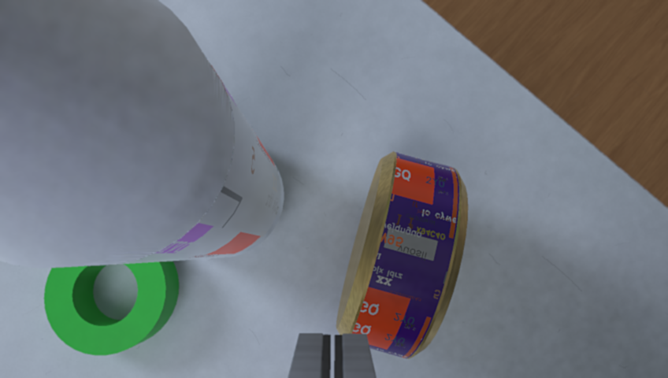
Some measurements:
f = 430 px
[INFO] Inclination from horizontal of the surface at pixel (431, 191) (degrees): 32
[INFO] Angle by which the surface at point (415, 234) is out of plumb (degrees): 79
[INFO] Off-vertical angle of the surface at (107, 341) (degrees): 90
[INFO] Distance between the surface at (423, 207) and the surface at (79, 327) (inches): 6.9
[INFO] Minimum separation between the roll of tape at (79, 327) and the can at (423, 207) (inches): 3.3
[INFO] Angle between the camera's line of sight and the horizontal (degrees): 82
